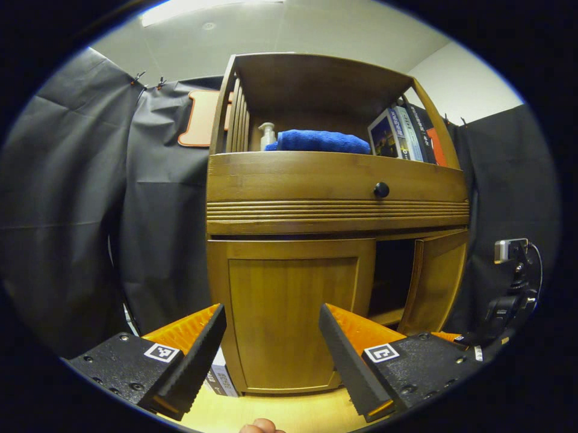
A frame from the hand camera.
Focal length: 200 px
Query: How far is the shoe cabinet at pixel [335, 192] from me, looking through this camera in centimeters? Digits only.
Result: 27.9
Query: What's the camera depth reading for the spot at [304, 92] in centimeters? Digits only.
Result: 54.2
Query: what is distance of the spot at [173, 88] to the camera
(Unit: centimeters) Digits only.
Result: 54.9
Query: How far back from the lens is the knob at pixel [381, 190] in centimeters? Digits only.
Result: 27.5
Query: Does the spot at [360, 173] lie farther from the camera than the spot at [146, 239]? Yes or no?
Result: No.
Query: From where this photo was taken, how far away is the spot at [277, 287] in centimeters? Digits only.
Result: 27.9
